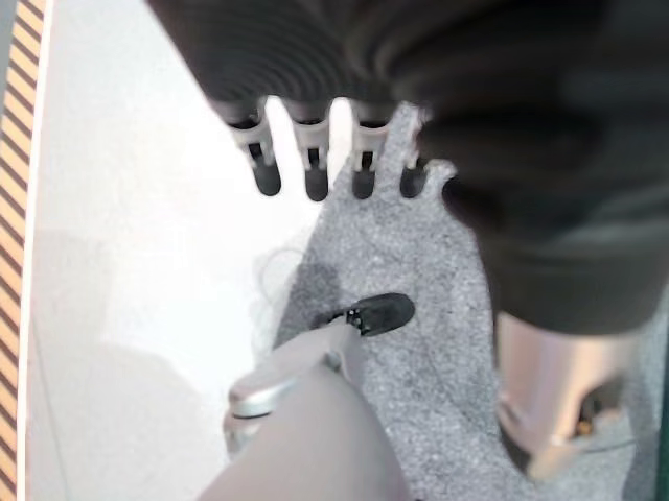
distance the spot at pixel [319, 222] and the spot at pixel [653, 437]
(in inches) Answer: 28.5
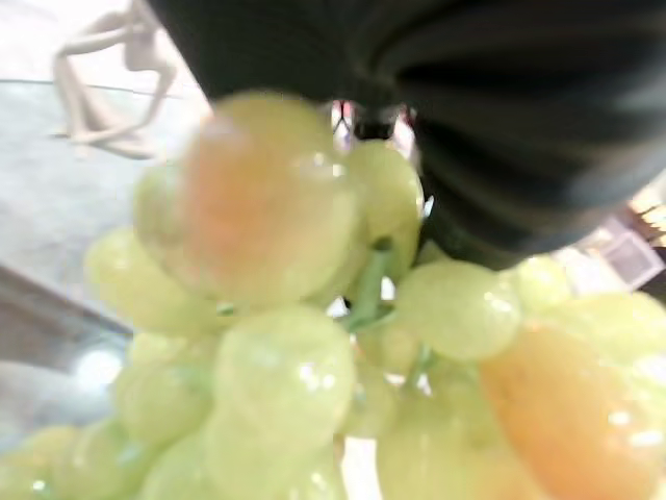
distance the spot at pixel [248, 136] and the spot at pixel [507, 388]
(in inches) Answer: 3.1
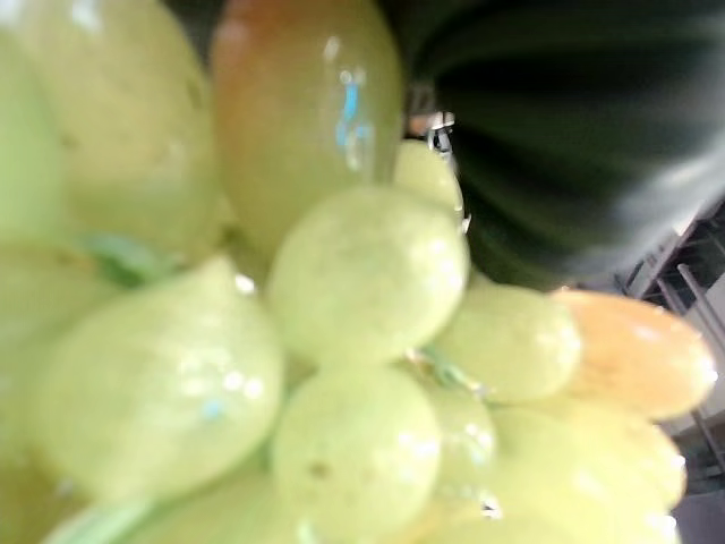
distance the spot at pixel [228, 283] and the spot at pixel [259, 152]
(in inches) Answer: 0.9
